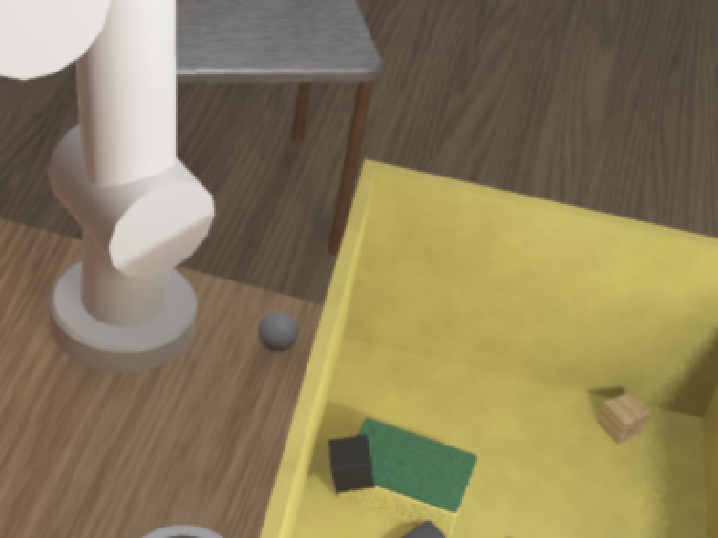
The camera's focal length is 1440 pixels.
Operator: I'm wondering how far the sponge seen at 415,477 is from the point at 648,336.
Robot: 0.28 m
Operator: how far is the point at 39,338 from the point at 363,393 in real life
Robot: 0.32 m
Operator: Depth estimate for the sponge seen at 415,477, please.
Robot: 1.29 m
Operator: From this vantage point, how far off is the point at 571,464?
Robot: 1.38 m
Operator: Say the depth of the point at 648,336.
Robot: 1.39 m
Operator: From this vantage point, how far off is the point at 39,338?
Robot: 1.40 m
